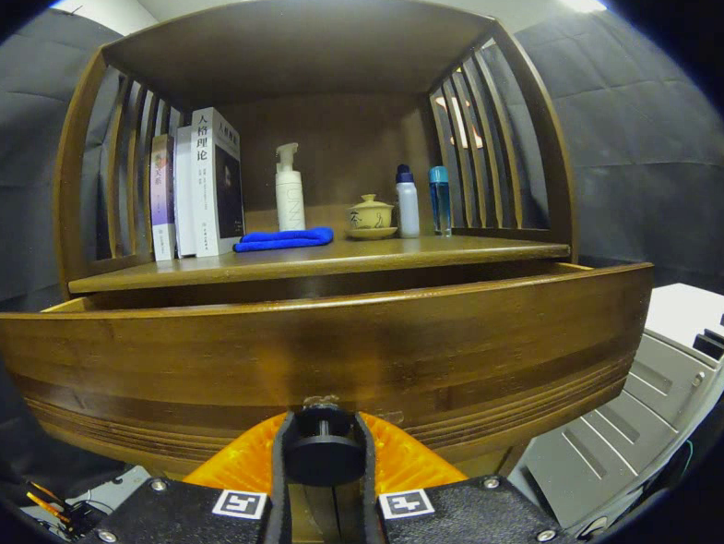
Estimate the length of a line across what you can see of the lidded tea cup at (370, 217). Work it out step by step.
Real size ≈ 7.1 cm
Edges: (347, 217), (392, 217)
Size in the image = 392 - 347 = 45 px
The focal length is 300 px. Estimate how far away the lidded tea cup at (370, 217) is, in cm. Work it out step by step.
Depth = focal length × real size / size in the image = 300 × 7.1 / 45 = 47.3 cm
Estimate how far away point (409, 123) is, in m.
0.52
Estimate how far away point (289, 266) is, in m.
0.24
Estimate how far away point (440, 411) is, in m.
0.15
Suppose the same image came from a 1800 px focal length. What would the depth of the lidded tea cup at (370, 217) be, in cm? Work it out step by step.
Depth = focal length × real size / size in the image = 1800 × 7.1 / 45 = 284.0 cm
